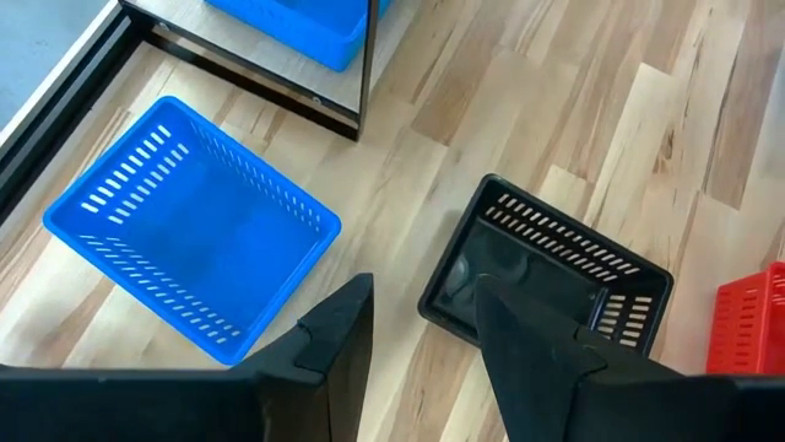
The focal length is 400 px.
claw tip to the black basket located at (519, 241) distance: 24.3 cm
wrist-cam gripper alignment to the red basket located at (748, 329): Right 25.7 cm, then down 12.1 cm
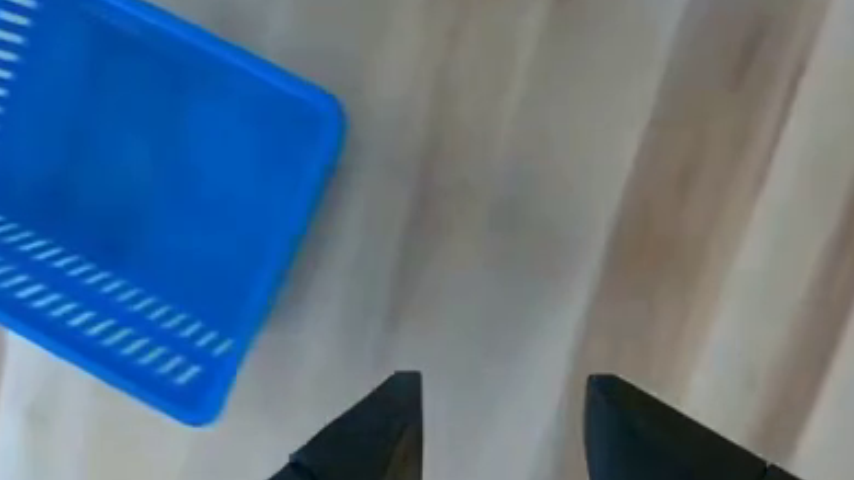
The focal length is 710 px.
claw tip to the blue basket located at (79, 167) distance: 23.9 cm
